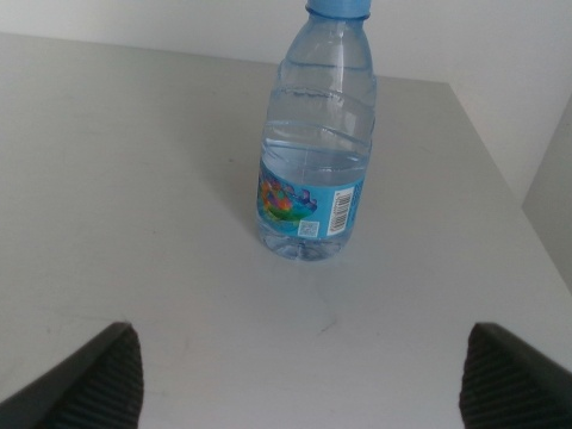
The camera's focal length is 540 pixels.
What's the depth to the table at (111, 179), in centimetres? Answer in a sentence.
From the viewpoint of this photo, the table at (111, 179) is 39.5 cm away.
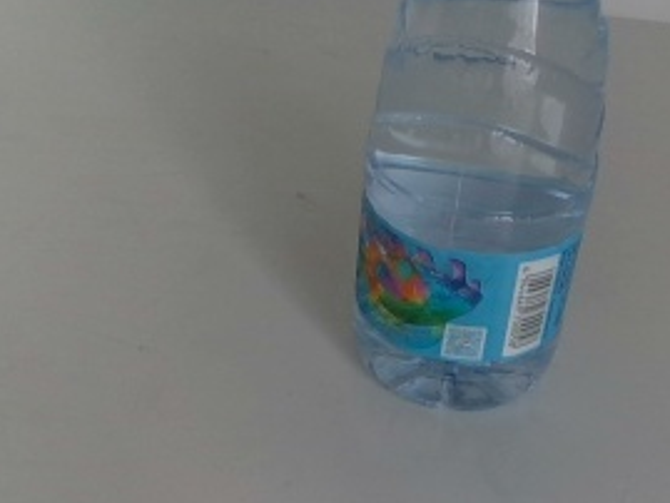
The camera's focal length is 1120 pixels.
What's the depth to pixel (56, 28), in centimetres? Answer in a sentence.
From the viewpoint of this photo, pixel (56, 28) is 54.4 cm away.
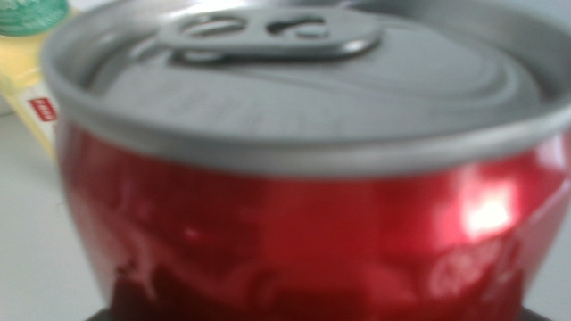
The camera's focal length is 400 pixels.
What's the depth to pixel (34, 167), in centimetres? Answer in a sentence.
From the viewpoint of this photo, pixel (34, 167) is 32.1 cm away.
